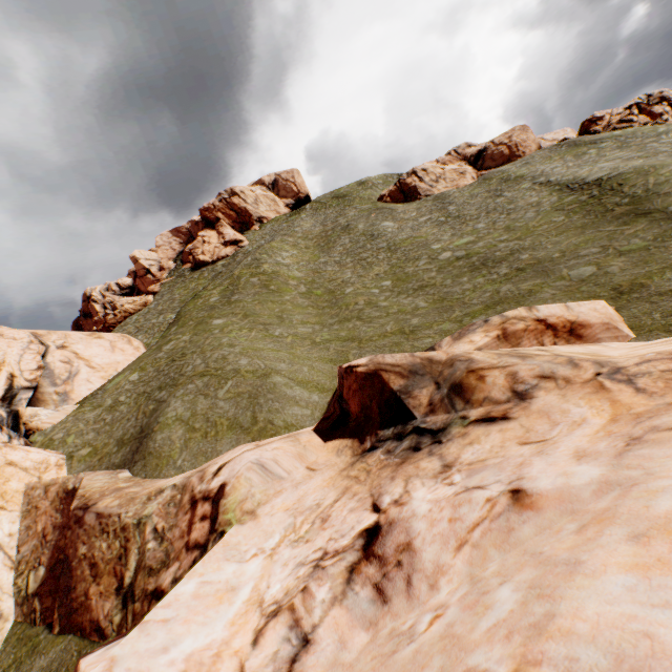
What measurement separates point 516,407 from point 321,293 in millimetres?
25354

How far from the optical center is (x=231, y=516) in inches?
345

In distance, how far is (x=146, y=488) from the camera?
12109mm

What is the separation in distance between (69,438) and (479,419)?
2156 cm

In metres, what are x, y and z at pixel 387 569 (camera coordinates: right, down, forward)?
(0.85, 3.83, 5.51)

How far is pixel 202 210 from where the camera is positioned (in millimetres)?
73312

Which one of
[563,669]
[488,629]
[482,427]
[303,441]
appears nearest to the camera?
[563,669]

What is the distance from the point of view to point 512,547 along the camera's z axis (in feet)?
14.0

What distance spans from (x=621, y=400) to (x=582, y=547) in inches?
180

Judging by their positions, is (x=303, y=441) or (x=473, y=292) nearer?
(x=303, y=441)

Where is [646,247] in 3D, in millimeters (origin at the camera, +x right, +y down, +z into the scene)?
(15064, -4308, 16312)

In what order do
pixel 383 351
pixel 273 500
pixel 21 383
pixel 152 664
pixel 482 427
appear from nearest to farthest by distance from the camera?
pixel 152 664, pixel 482 427, pixel 273 500, pixel 383 351, pixel 21 383

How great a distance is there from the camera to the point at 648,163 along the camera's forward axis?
24359 millimetres

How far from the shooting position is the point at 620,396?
644 centimetres

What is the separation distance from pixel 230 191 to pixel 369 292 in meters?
59.2

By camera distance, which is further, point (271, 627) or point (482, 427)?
point (482, 427)

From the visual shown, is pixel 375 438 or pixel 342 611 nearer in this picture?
pixel 342 611

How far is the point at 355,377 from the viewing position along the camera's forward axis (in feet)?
39.8

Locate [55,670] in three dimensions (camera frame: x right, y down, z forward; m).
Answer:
(-7.46, 8.88, 8.92)

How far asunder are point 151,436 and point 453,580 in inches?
581

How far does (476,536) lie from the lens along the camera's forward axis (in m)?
4.76

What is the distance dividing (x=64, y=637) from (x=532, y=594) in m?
13.3

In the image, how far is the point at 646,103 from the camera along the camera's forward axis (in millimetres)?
43938
